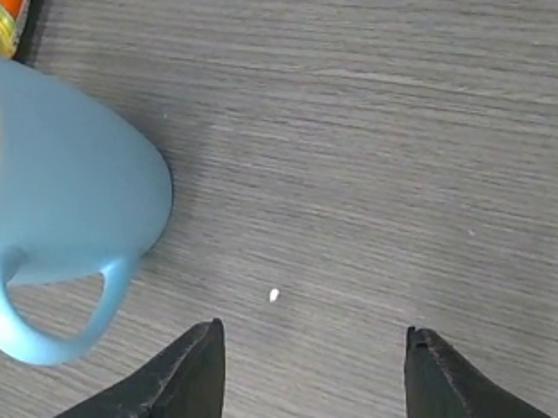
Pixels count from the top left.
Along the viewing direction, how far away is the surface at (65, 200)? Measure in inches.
It's roughly 9.4 in from the lens.
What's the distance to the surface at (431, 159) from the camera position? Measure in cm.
About 25.3 cm.
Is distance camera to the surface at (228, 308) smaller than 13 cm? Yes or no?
no
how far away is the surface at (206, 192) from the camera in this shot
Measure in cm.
29.8 cm.
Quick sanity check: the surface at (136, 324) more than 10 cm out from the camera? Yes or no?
yes
